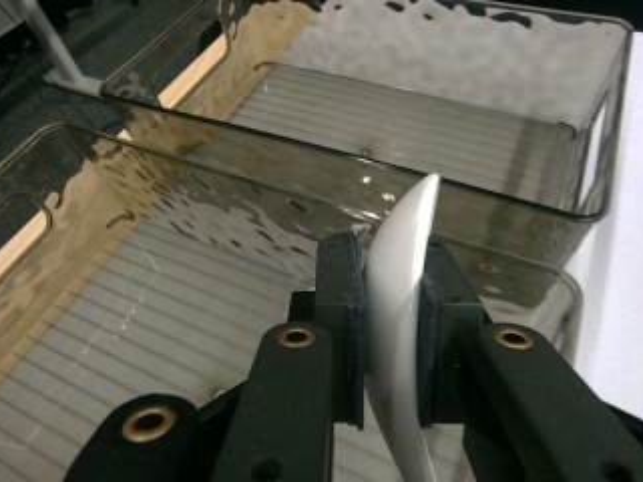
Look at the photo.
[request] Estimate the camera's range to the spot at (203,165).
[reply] 20.6 centimeters
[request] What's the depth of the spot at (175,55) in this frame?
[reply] 29.0 centimeters
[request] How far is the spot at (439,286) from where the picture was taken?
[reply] 8.2 centimeters
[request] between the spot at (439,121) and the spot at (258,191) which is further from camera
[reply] The spot at (439,121)
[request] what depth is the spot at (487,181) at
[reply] 27.6 centimeters
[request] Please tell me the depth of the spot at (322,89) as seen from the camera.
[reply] 34.7 centimeters
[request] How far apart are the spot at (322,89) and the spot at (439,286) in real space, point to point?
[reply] 29.6 centimeters
